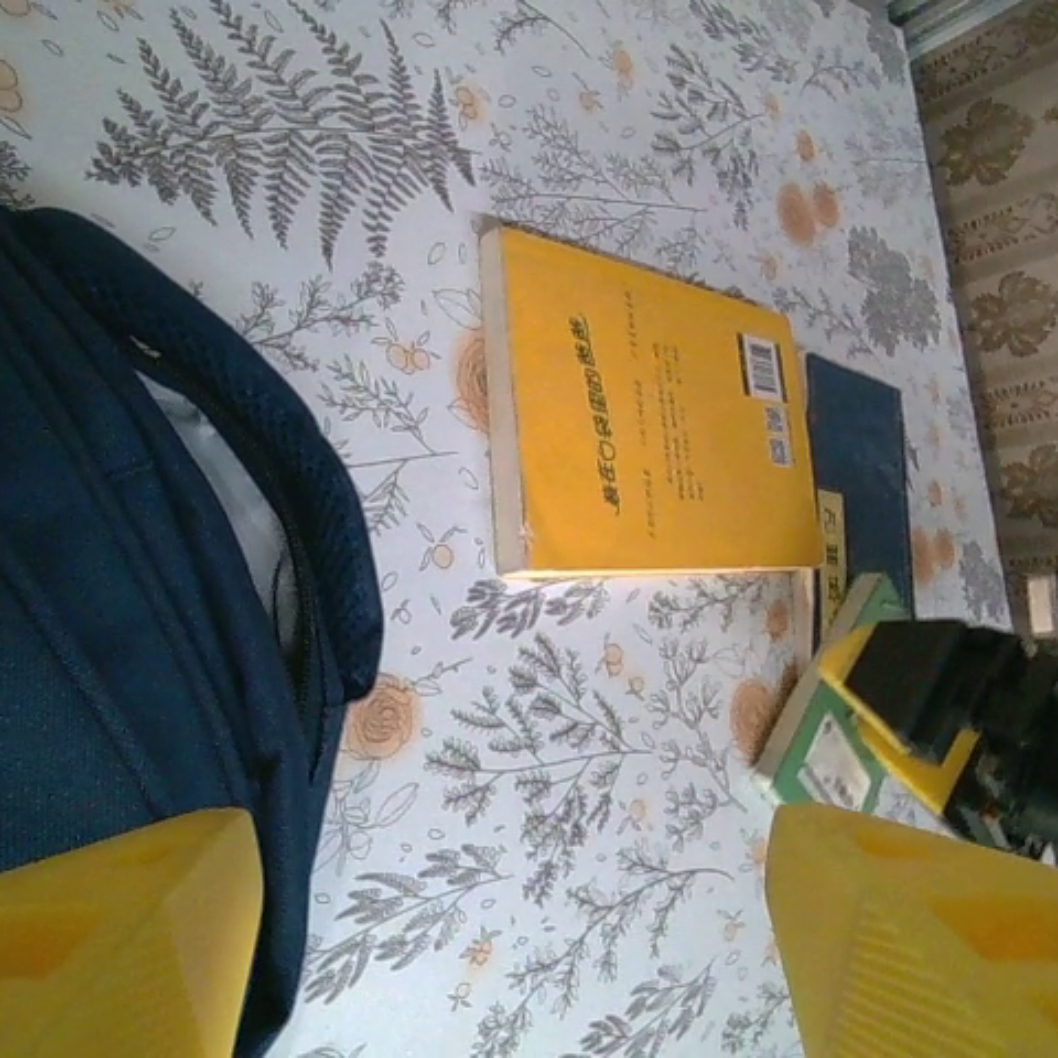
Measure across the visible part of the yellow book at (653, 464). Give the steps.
Actual span ≈ 14.3 cm
Edges: (645, 270), (658, 571)
Span in pixels = sqrt((658 - 645)^2 + (571 - 270)^2) = 301 px
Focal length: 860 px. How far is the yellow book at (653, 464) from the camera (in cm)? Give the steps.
Depth = focal length * actual span / span in pixels = 860 * 14.3 / 301 = 40.9 cm
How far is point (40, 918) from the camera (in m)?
0.072
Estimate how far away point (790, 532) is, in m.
0.448
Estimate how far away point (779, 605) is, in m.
0.465
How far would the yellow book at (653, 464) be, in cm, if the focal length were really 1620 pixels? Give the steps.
Depth = focal length * actual span / span in pixels = 1620 * 14.3 / 301 = 77.0 cm
